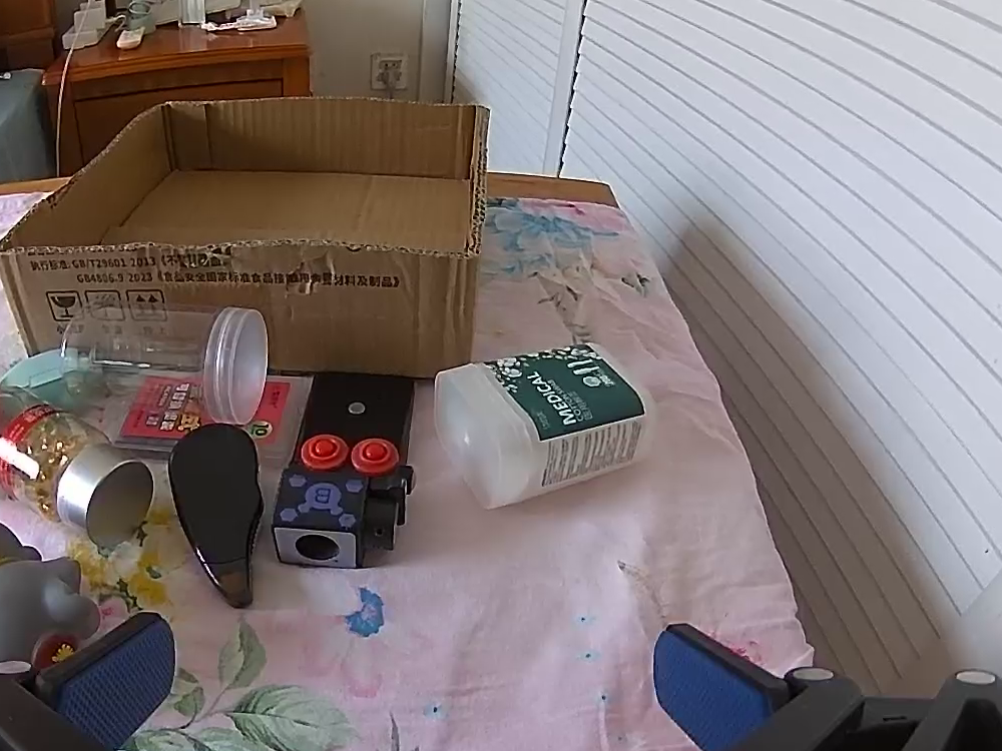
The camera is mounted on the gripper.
Would a finger opening of 0.03 m be too small for the white bottle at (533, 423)? -> Yes
Judging by depth from the camera, is the white bottle closer or farther than the cardboard box at (333, 219)? -> closer
Thinking about the grey toy animal, would the cardboard box at (333, 219) need to go farther away from the camera or closer to the camera to end up in the same spot? -> closer
To reach the white bottle in this image, which way should the grey toy animal go vertically? -> up
